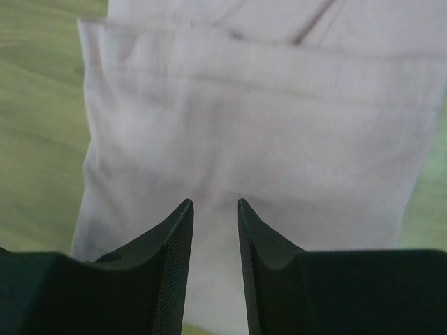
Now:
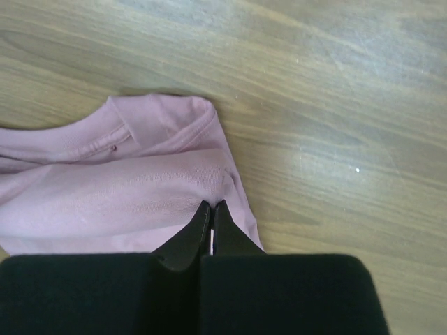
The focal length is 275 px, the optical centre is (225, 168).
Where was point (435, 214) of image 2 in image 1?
out of view
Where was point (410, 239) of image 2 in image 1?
out of view
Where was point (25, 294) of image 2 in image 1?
on the gripper
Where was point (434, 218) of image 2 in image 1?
out of view
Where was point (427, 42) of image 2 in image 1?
out of view
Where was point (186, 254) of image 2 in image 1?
on the gripper
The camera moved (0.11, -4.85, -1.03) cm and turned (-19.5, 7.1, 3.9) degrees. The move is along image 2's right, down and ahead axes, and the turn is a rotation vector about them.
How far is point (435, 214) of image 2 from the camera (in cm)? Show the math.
Match in image 1: out of view, so can't triangulate
Estimated depth ≈ 20.4 cm
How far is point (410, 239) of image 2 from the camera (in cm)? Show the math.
Match in image 1: out of view, so can't triangulate
Estimated depth ≈ 21.8 cm
